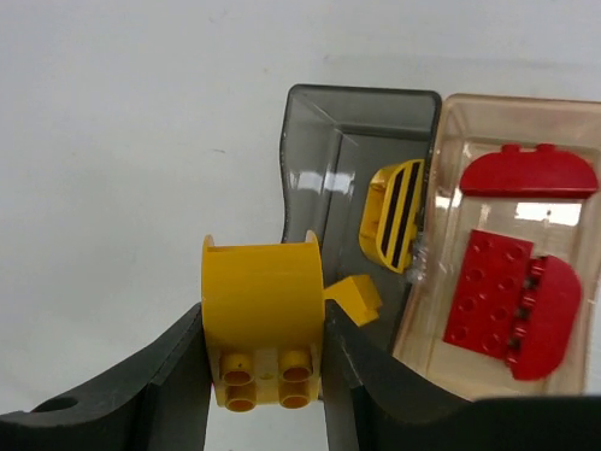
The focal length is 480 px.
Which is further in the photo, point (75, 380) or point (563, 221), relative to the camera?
point (75, 380)

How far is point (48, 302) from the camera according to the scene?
1.342ft

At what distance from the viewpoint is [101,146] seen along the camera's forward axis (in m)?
0.39

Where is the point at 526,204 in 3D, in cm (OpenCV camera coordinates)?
(12.3, -1.1, 26.2)

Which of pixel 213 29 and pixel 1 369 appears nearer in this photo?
pixel 213 29

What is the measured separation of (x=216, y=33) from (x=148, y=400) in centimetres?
32.8

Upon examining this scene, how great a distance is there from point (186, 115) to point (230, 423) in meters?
0.23

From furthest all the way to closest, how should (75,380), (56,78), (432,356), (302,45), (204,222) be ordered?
(56,78)
(75,380)
(204,222)
(302,45)
(432,356)

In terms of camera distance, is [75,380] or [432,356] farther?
[75,380]

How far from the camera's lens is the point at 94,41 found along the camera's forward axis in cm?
40.2

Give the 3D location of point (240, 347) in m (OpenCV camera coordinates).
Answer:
(-0.016, 0.032, 0.124)

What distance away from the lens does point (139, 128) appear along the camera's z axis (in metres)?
0.38

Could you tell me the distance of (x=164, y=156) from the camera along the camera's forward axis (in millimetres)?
366

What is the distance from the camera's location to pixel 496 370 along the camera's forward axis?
26.4 centimetres

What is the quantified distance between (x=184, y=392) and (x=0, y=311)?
1.407ft

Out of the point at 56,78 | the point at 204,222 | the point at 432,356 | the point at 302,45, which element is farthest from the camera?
the point at 56,78

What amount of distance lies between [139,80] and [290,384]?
0.32 meters

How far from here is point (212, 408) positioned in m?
0.34

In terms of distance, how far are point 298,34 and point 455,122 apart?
0.14 metres

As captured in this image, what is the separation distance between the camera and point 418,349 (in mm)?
276

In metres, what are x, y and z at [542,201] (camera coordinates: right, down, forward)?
(0.130, -0.012, 0.259)

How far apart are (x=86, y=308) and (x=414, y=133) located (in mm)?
296

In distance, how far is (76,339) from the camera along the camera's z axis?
0.39m
